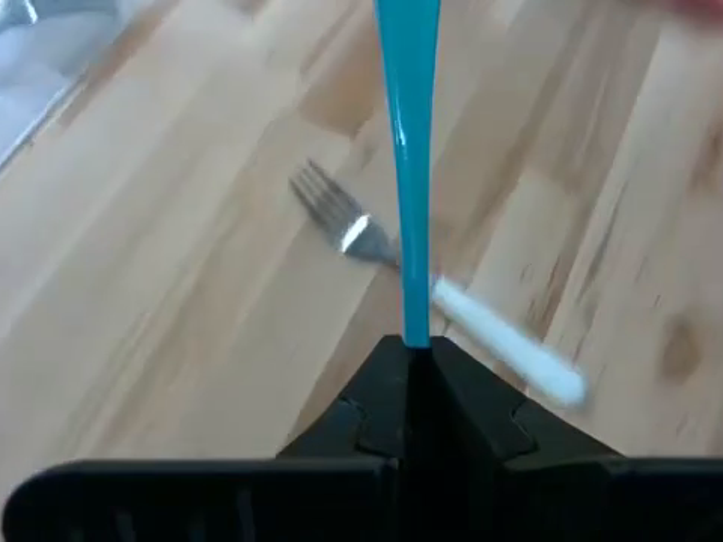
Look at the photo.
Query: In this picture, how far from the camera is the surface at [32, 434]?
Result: ~20.9 centimeters.
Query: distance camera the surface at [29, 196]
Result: ~24.4 centimeters.
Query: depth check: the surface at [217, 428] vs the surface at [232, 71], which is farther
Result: The surface at [232, 71].
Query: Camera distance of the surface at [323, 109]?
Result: ~27.1 centimeters.
